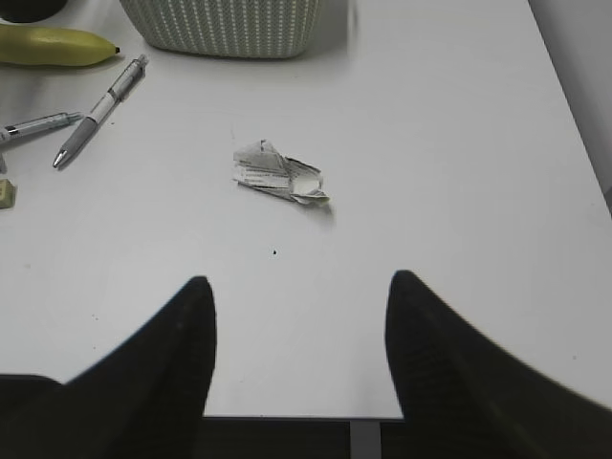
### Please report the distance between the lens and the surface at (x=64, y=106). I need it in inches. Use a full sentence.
From where the picture was taken, the surface at (x=64, y=106) is about 17 in away.

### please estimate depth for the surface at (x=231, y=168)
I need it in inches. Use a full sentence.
The z-distance from the camera to the surface at (x=231, y=168) is 16 in.

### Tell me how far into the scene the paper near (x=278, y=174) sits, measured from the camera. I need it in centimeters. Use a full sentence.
The camera sees the paper near (x=278, y=174) at a depth of 38 cm.

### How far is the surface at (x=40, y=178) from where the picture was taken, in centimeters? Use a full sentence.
Measured from the camera, the surface at (x=40, y=178) is 39 cm away.

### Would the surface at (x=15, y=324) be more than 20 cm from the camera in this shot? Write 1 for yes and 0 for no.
1

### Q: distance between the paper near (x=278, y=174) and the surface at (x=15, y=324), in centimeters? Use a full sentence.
Between the paper near (x=278, y=174) and the surface at (x=15, y=324), the distance is 22 cm.

